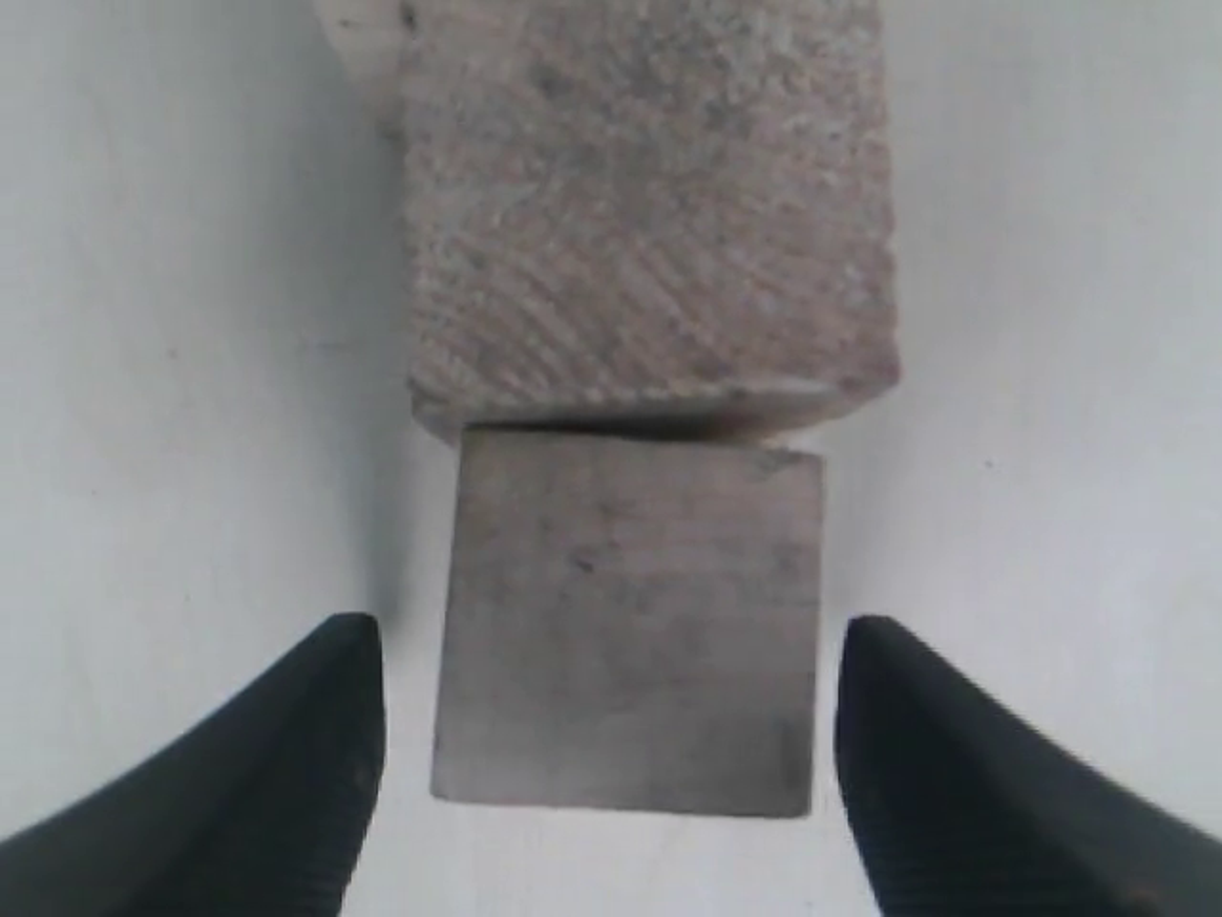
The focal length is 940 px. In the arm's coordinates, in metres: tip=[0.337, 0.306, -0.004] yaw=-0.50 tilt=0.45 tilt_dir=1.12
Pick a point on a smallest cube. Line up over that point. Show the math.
Smallest cube: at (627, 623)
Where the gripper would land: (604, 676)
Offset right in the image ≈ 0.002 m
Offset up in the image ≈ 0.010 m
Image right, in the arm's axes = (cos(yaw), sin(yaw)) = (cos(-0.50), sin(-0.50)) = (0.878, -0.479)
Image up, in the arm's axes = (-sin(yaw), cos(yaw)) = (0.479, 0.878)
Move = offset right · image right + offset up · image up = 0.002 · (0.878, -0.479) + 0.010 · (0.479, 0.878) = (0.007, 0.008) m
Target = tip + move = (0.337, 0.306) + (0.007, 0.008) = (0.344, 0.314) m
Distance to move = √(0.007² + 0.008²) = 0.011 m
Already lined up (within 0.02 m)? 0.011 < 0.02, so yes
